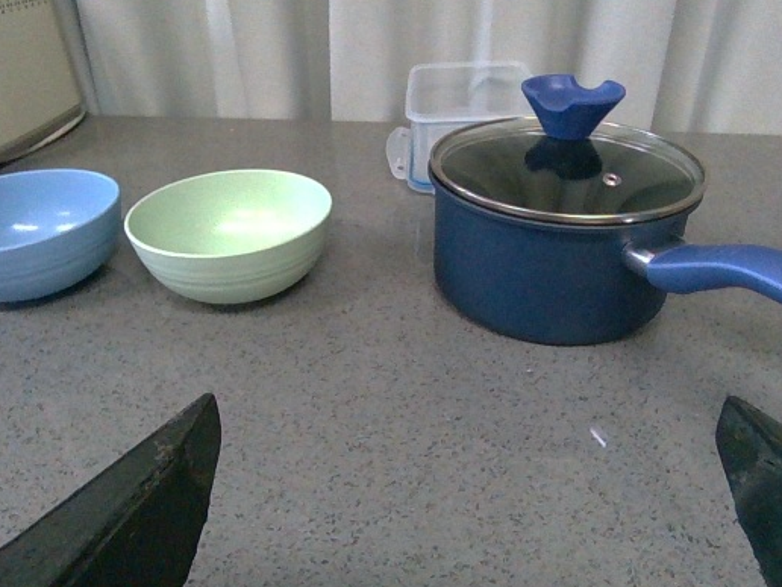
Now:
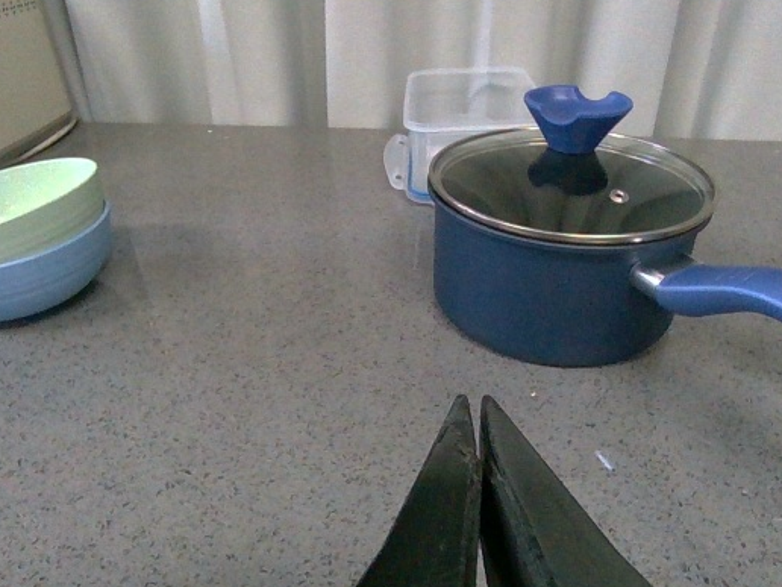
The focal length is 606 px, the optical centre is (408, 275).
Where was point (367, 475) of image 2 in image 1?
[369, 443]
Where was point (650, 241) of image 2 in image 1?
[641, 222]
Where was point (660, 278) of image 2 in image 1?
[650, 257]
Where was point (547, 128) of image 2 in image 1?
[543, 114]
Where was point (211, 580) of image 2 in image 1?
[221, 536]
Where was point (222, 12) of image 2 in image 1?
[228, 7]
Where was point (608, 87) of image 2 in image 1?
[605, 78]
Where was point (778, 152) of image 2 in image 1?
[773, 145]
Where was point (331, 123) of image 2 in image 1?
[334, 116]
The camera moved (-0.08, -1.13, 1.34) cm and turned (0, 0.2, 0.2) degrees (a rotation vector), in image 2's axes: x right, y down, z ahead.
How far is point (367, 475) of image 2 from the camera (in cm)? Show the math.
Match in image 1: (369, 443)
Lens distortion: small
Without the rotation = (369, 443) rotated by (0, -0.2, -0.2) degrees = (367, 443)
Parallax in y = 443 − 475 = -32 px
Pixels from centre = 443 − 275 = 168 px
Depth = (focal length × move down − pixels from centre × move ahead) ÷ parallax = (606 × (-1.13) − 168 × 1.34) ÷ (-32) = (-684.78 − 225.12) ÷ (-32) = -909.9 ÷ (-32) = 28.4 cm
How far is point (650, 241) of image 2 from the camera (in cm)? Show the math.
Match in image 1: (641, 222)
Lens distortion: small
Without the rotation = (641, 222) rotated by (0, -0.2, -0.2) degrees = (638, 221)
Parallax in y = 221 − 241 = -20 px
Pixels from centre = 221 − 275 = -54 px
Depth = (focal length × move down − pixels from centre × move ahead) ÷ parallax = (606 × (-1.13) − (-54) × 1.34) ÷ (-20) = (-684.78 − (-72.36)) ÷ (-20) = -612.42 ÷ (-20) = 30.6 cm
